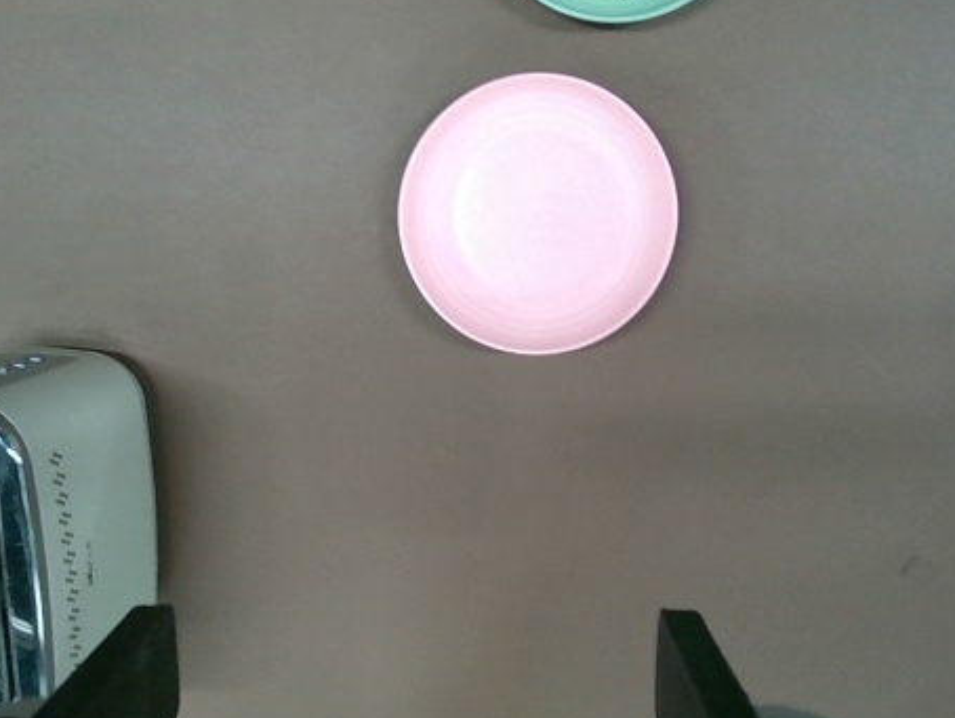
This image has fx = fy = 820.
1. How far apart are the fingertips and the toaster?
About 41.5 cm
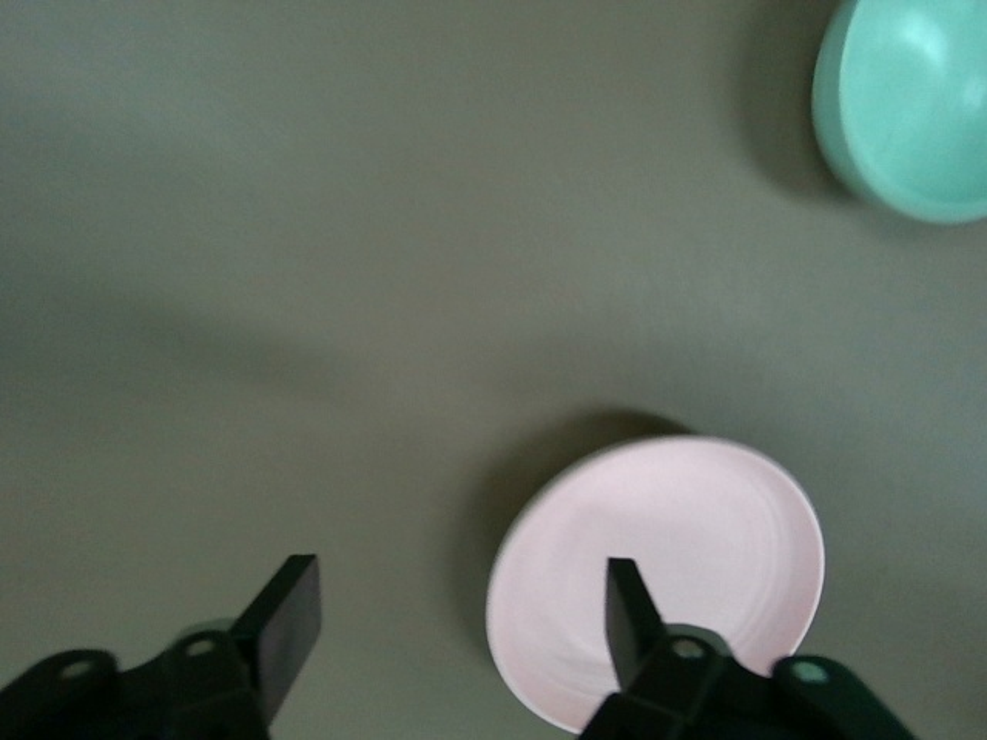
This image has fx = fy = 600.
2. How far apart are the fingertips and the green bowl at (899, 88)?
About 34.0 cm
